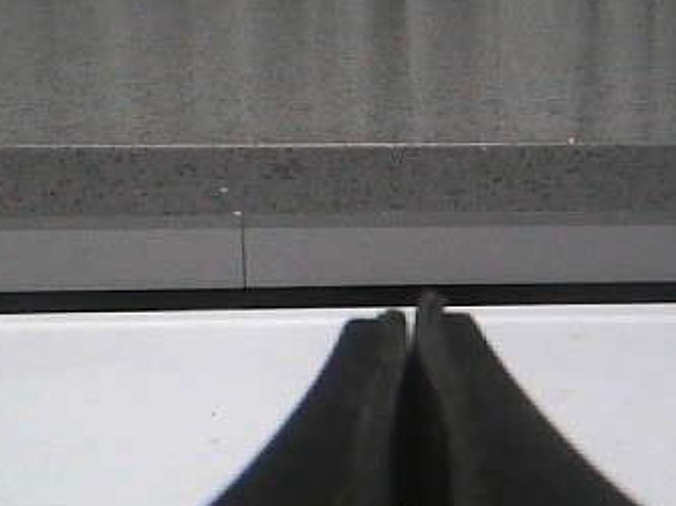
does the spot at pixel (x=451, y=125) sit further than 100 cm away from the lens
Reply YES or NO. NO
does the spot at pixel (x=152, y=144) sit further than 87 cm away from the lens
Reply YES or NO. NO
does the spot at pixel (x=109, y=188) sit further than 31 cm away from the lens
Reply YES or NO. YES
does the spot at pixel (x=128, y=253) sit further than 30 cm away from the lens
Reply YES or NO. YES
